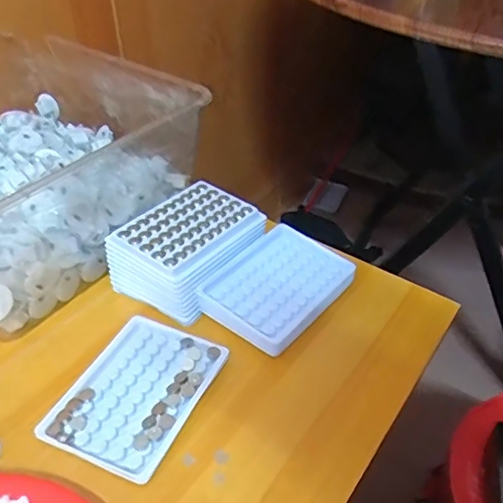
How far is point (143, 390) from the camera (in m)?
0.43
